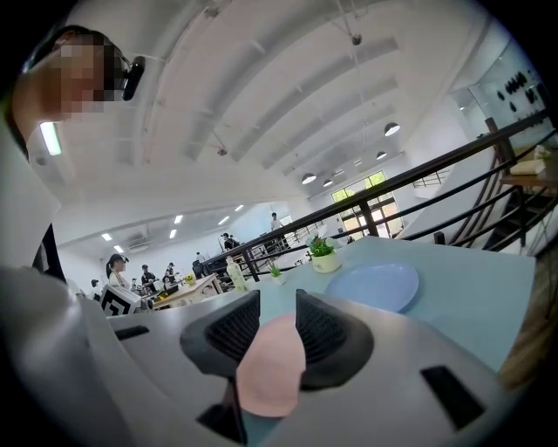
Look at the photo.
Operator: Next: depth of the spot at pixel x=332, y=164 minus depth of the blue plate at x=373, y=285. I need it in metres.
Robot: About 5.5 metres
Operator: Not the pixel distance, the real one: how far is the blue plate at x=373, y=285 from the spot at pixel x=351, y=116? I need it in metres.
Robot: About 5.3 metres
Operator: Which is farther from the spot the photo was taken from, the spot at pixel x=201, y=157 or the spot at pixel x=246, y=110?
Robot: The spot at pixel x=201, y=157
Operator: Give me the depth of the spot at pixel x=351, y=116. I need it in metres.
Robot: About 3.3 metres
